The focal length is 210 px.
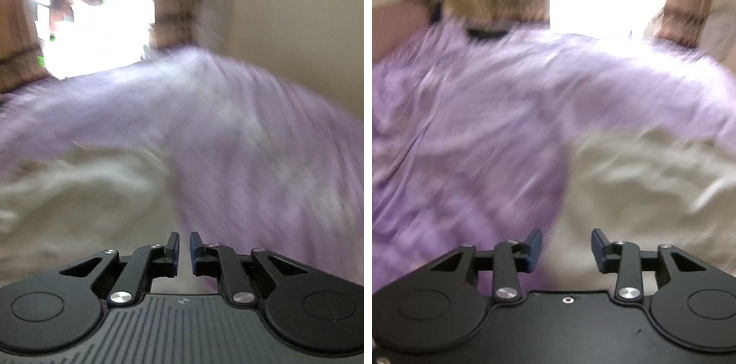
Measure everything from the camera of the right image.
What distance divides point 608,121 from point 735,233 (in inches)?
13.02

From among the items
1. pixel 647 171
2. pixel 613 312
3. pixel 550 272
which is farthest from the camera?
pixel 647 171

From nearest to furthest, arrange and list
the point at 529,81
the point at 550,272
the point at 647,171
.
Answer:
1. the point at 550,272
2. the point at 647,171
3. the point at 529,81

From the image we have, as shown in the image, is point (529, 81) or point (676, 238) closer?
point (676, 238)

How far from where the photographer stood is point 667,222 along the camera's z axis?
0.25 meters

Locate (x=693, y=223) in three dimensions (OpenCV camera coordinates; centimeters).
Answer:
(19.6, 5.9, 23.9)

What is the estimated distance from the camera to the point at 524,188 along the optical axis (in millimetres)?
303

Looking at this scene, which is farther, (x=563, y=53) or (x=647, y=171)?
(x=563, y=53)

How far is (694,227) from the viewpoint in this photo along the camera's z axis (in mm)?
234

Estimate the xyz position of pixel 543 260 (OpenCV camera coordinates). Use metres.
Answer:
(-0.013, 0.094, 0.235)

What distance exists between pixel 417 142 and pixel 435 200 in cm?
17.6

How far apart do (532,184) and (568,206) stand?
66 mm

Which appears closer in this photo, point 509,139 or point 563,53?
point 509,139

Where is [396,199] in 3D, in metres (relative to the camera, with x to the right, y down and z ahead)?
(-0.269, 0.031, 0.274)

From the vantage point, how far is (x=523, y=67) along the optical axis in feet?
1.97

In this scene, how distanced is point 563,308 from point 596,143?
0.31 metres

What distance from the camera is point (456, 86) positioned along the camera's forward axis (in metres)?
0.53

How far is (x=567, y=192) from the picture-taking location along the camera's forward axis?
298mm

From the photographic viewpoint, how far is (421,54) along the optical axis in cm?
56.9

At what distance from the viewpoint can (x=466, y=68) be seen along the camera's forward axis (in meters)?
0.61

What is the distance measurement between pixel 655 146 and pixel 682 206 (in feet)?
0.42

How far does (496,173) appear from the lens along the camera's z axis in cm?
31.9

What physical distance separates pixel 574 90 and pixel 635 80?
0.23 m
